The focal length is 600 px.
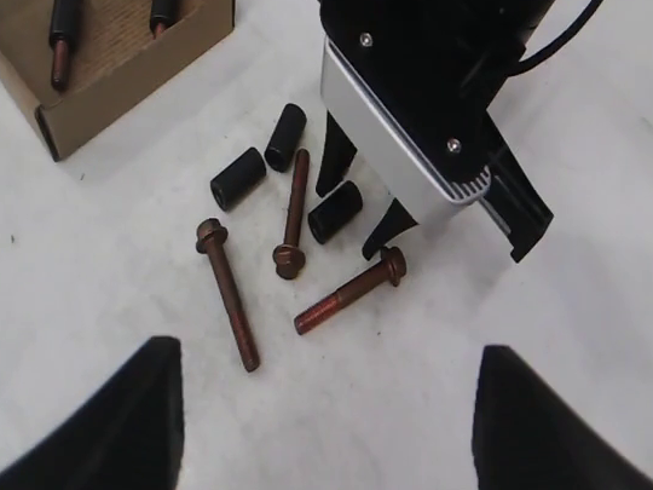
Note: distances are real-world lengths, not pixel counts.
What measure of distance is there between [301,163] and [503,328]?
13.7 centimetres

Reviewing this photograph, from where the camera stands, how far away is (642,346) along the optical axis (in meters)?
0.304

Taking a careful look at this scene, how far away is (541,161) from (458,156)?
171 millimetres

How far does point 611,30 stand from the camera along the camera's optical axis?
40.8cm

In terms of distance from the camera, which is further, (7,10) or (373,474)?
(7,10)

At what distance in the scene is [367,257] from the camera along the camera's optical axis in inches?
12.17

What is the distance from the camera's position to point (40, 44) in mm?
357

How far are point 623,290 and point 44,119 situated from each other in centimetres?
31.2

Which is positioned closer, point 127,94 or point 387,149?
point 387,149

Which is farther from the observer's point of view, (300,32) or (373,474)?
(300,32)

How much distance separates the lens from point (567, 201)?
1.113 feet

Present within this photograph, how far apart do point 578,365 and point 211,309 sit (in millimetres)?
181

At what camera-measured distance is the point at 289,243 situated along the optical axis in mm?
309

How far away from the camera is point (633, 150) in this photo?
1.185 ft

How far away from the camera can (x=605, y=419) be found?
0.287m

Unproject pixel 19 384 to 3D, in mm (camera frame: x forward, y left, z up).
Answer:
(273, 137, -62)

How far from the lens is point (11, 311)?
0.287 metres

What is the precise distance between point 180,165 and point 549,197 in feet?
0.685

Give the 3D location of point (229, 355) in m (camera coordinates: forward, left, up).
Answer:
(0.286, 0.046, -0.052)

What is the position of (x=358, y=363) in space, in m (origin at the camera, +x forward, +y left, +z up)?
(0.288, -0.015, -0.056)

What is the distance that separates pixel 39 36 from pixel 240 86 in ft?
0.412
